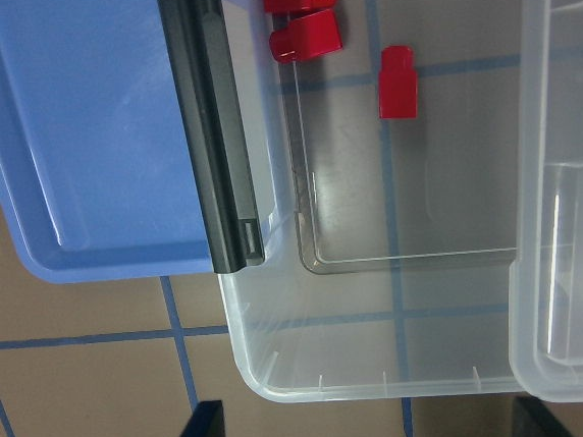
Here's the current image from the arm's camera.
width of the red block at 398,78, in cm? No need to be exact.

3

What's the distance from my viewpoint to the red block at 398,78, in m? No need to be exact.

0.38

